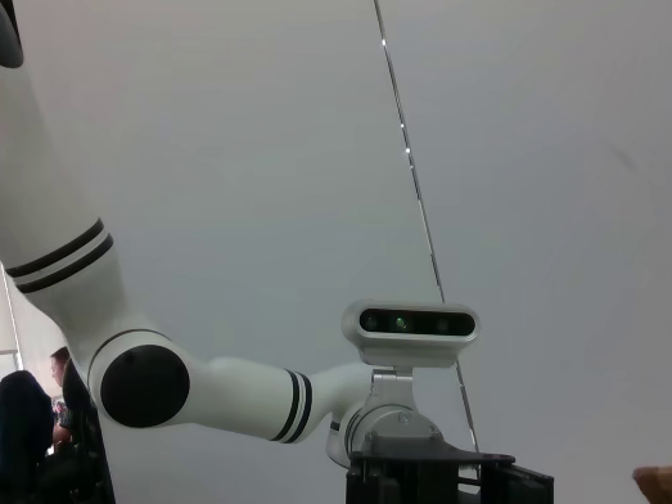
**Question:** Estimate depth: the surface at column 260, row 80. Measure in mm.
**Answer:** roughly 882 mm

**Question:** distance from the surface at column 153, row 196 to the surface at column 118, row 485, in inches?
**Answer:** roughly 12.3 in

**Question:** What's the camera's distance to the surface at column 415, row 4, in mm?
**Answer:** roughly 902 mm

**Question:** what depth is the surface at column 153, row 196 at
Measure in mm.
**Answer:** roughly 859 mm

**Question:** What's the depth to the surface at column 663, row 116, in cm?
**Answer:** roughly 90.2 cm

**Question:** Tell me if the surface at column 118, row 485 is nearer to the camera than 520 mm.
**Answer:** nope

